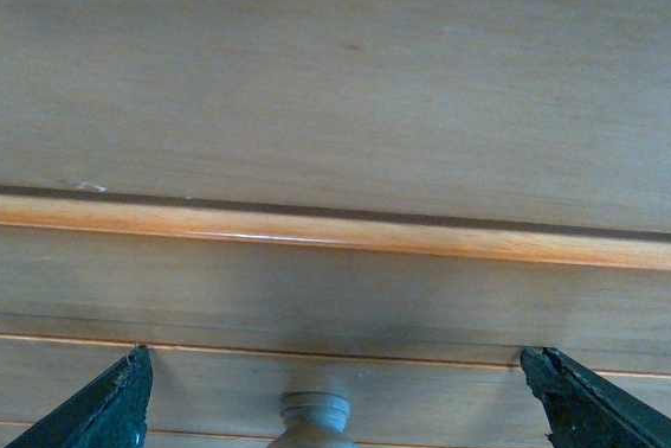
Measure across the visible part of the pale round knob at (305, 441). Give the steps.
Physical span ≈ 1.9 cm
Edges: (273, 441), (350, 441)
Span in the image = 350 - 273 = 77 px
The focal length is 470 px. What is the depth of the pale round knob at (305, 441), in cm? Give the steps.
Depth = focal length * physical span / span in the image = 470 * 1.9 / 77 = 11.6 cm
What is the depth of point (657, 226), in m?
0.069
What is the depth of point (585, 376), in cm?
8.3
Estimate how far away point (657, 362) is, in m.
0.101
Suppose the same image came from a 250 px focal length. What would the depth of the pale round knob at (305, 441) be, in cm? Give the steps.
Depth = focal length * physical span / span in the image = 250 * 1.9 / 77 = 6.2 cm
